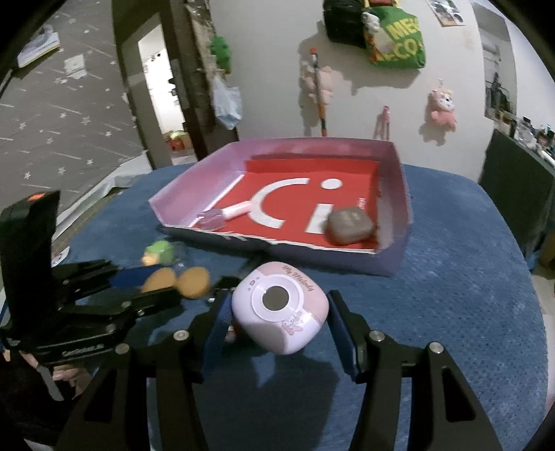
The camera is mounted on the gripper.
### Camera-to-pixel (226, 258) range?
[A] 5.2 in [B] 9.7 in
B

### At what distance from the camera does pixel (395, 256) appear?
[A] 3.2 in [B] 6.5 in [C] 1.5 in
B

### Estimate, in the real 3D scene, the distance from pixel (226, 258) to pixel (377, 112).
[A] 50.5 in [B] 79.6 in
A

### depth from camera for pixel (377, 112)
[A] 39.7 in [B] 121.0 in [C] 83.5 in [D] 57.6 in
A

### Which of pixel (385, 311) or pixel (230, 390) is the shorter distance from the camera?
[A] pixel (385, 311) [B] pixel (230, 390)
B

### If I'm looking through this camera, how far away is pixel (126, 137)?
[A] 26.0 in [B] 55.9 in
A

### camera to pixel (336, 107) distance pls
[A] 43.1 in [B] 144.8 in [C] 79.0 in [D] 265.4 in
A

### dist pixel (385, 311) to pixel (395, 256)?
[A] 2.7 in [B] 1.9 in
B

